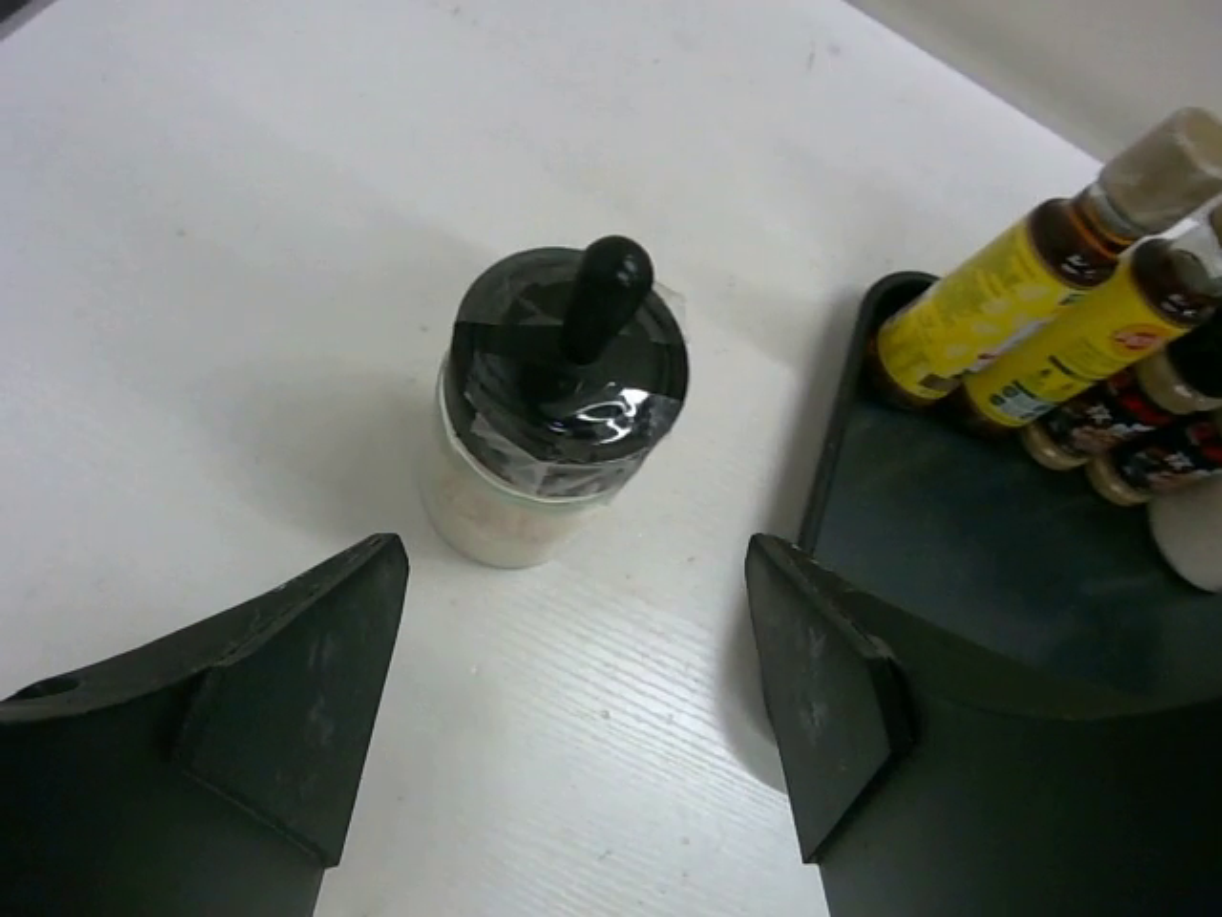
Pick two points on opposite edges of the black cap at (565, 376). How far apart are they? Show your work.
Actual span ≈ 6.5 cm
Endpoints: (544, 250), (585, 495)
Span in pixels = sqrt((585 - 544)^2 + (495 - 250)^2) = 248 px
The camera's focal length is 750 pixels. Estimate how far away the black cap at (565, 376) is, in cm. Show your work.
Depth = focal length * actual span / span in pixels = 750 * 6.5 / 248 = 19.7 cm
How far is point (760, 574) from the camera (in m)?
0.138
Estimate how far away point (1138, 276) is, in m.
0.270
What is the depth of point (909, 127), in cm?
42.8
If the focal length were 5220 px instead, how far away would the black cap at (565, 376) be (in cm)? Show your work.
Depth = focal length * actual span / span in pixels = 5220 * 6.5 / 248 = 136.8 cm
